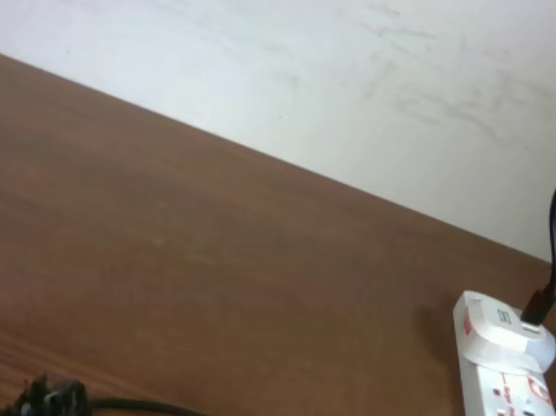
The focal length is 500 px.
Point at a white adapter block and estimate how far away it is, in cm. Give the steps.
Position in the image: (507, 349)
Edge pixels: (464, 402), (548, 394)
Size in the image = √((548 − 464)² + (402 − 394)²) = 84 px
Real size ≈ 6.4 cm
Depth = focal length × real size ÷ size in the image = 500 × 6.4 ÷ 84 = 38.1 cm
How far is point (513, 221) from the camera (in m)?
0.632
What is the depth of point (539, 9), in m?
0.517
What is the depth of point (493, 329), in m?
0.364
